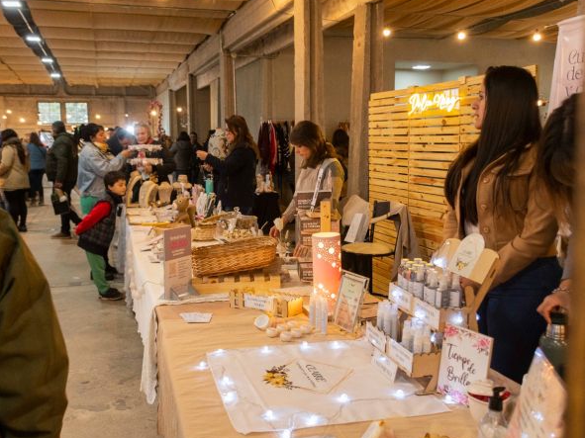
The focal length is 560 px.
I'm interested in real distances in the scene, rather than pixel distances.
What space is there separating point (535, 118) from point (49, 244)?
23.9 feet

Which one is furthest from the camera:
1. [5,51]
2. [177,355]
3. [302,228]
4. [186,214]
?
[5,51]

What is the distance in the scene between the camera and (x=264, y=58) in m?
10.4

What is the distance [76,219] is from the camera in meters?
8.56

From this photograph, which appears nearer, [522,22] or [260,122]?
[522,22]

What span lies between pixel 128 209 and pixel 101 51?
8.87 metres

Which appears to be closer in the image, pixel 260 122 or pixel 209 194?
pixel 209 194

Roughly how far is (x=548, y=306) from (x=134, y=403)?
8.14ft

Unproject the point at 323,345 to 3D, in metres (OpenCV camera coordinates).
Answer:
(0.11, 0.44, 1.93)

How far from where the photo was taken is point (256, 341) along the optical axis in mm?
1996

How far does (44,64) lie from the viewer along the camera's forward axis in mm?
16131

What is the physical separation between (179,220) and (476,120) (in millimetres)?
2451

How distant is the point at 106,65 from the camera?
1586cm

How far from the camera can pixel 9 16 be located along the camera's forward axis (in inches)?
377

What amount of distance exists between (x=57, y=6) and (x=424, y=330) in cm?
854

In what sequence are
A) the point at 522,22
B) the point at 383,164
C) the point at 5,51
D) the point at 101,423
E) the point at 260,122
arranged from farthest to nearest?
the point at 5,51 → the point at 260,122 → the point at 522,22 → the point at 383,164 → the point at 101,423

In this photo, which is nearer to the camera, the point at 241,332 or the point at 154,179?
the point at 241,332

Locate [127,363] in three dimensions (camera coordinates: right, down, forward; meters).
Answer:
(-1.17, 1.02, 3.94)

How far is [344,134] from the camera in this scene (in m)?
8.86

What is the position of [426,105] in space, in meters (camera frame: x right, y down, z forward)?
(1.11, -0.95, 4.62)

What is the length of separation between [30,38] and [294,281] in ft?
36.3

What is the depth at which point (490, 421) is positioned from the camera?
1287 millimetres

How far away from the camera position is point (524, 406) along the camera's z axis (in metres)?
1.08
